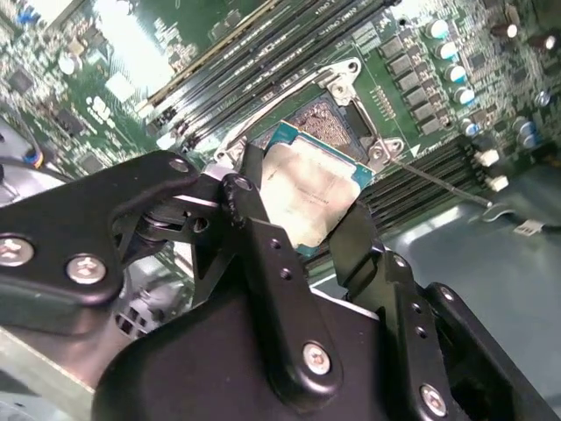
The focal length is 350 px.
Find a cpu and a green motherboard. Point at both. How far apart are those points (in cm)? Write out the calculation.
Cpu: at (311, 189), depth ≈ 14.8 cm
Green motherboard: at (422, 106), depth ≈ 19.8 cm
Difference in the image plane ≈ 8.5 cm
Depth difference = 19.8 − 14.8 = 5.0 cm
Distance = √(difference in the image plane² + depth difference²) = √(8.5² + 5.0²) = 9.9 cm
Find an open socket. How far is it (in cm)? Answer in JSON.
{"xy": [325, 118], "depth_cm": 20.5}
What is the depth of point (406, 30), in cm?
18.2
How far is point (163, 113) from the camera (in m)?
0.200
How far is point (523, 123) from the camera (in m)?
0.202
